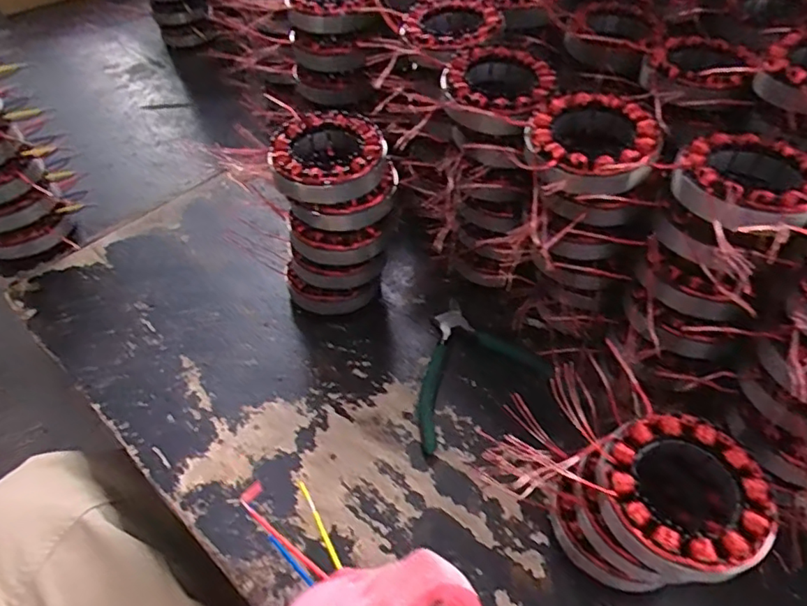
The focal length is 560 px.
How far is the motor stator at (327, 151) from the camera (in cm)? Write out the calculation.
Edge pixels: (268, 155), (387, 155)
Actual size ≈ 9.3 cm
Size in the image = 387 - 268 = 119 px
Distance = focal length · actual size / size in the image = 560 · 9.3 / 119 = 43.8 cm
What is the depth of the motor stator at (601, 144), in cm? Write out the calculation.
Edge pixels: (524, 141), (662, 141)
Actual size ≈ 9.6 cm
Size in the image = 662 - 524 = 138 px
Distance = focal length · actual size / size in the image = 560 · 9.6 / 138 = 39.0 cm
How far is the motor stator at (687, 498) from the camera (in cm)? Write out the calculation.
Edge pixels: (596, 500), (774, 501)
Actual size ≈ 9.9 cm
Size in the image = √((774 - 596)² + (501 - 500)²) = 178 px
Distance = focal length · actual size / size in the image = 560 · 9.9 / 178 = 31.1 cm
